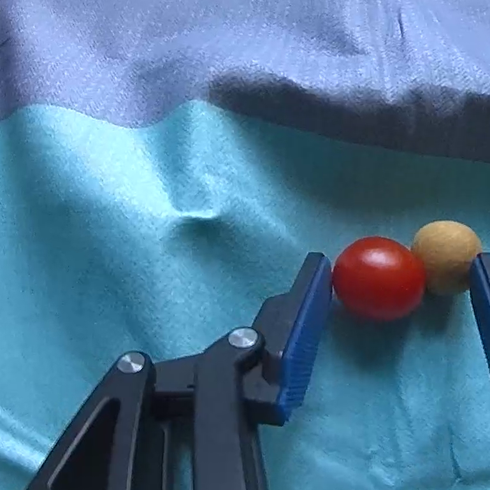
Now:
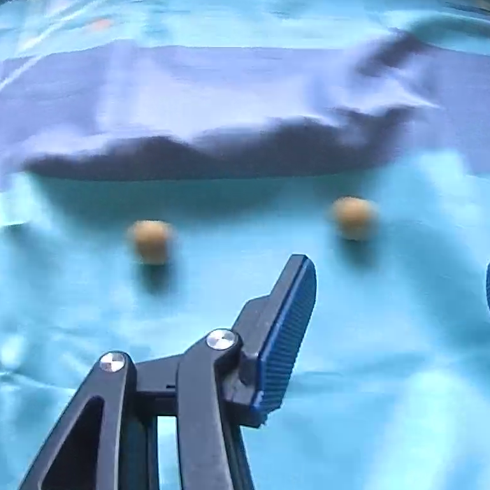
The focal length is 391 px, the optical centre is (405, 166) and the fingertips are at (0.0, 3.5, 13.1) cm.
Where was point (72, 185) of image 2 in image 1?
[312, 144]
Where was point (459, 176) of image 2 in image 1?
out of view
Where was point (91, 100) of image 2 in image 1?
out of view
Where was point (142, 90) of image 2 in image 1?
[401, 5]
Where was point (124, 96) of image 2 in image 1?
[377, 4]
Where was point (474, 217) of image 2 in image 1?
out of view
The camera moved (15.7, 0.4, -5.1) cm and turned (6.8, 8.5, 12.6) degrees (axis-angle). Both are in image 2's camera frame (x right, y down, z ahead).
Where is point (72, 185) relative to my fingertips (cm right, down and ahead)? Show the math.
Same point in image 1: (312, 144)
Lens distortion: too large to triangulate
Depth by eye ≈ 17.6 cm
Right of the camera ≈ -20.6 cm
Down from the camera ≈ 1.2 cm
From the fingertips = (right, down, depth) - fingertips = (-20.6, 1.2, 17.6) - (0.0, 3.5, 13.1) = (-20.6, -2.3, 4.5) cm
If I closed now, would that point be between the fingertips? no
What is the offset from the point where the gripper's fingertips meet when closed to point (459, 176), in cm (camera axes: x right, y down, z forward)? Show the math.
Same point in image 1: out of view, so can't triangulate
Depth by eye ≈ 25.5 cm
Right of the camera = (x - centre x) · depth / focal length = (459 - 405) · 25.5 / 391 = 3.5 cm
Down from the camera = (y - centre y) · depth / focal length = (176 - 166) · 25.5 / 391 = 0.7 cm
From the fingertips = (right, down, depth) - fingertips = (3.5, 0.7, 25.5) - (0.0, 3.5, 13.1) = (3.5, -2.8, 12.4) cm
If I closed now, would that point be between the fingertips? no
